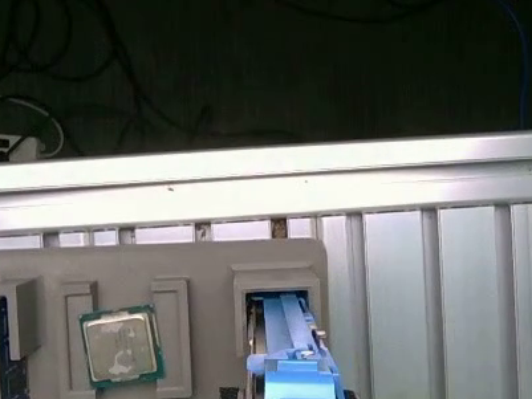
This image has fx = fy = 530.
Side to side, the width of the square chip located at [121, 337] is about 3.5 centimeters.
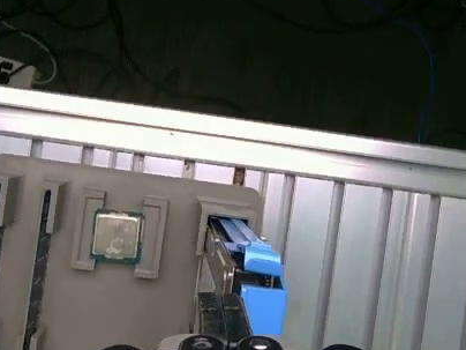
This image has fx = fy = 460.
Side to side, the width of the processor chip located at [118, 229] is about 3.5 centimeters.
